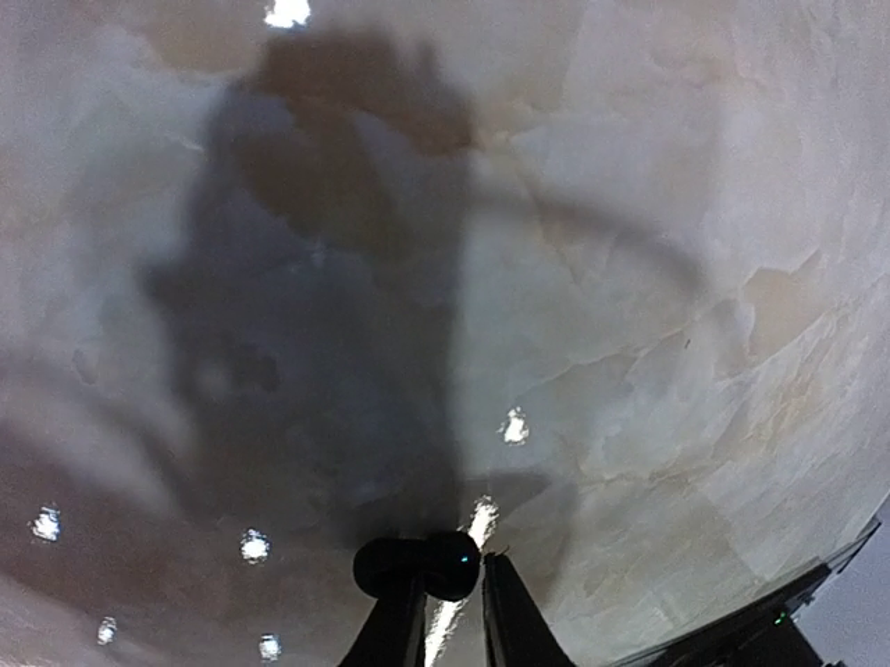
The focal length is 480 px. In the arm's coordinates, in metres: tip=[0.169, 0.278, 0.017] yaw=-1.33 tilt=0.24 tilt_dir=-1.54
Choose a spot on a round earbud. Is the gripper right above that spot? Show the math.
Round earbud: at (415, 564)
Spot straight below the gripper: (452, 574)
Offset right in the image ≈ -0.007 m
Offset up in the image ≈ 0.006 m
Image right, in the arm's axes = (cos(yaw), sin(yaw)) = (cos(-1.33), sin(-1.33)) = (0.238, -0.971)
Image up, in the arm's axes = (-sin(yaw), cos(yaw)) = (0.971, 0.238)
Move = offset right × image right + offset up × image up = -0.007 × (0.238, -0.971) + 0.006 × (0.971, 0.238) = (0.004, 0.008) m
Goal = tip + move = (0.169, 0.278) + (0.004, 0.008) = (0.173, 0.286) m
Length of the move = √(0.004² + 0.008²) = 0.009 m
Lined up (within 0.02 m)? 0.009 < 0.02, so yes
